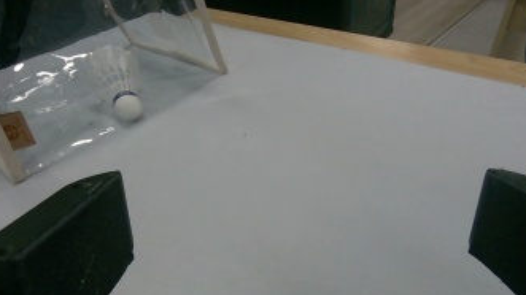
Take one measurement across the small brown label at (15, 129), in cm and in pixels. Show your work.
Actual size ≈ 2.9 cm
Opposite edges: (8, 114), (24, 146)
Size in pixels = √((24 - 8)² + (146 - 114)²) = 36 px
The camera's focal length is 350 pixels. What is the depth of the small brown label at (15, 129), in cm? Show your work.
Distance from the camera = focal length · actual size / size in pixels = 350 · 2.9 / 36 = 28.2 cm
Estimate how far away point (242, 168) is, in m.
0.29
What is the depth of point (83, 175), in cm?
30.0
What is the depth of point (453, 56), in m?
0.44
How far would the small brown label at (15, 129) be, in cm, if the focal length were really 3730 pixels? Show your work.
Distance from the camera = focal length · actual size / size in pixels = 3730 · 2.9 / 36 = 300.5 cm
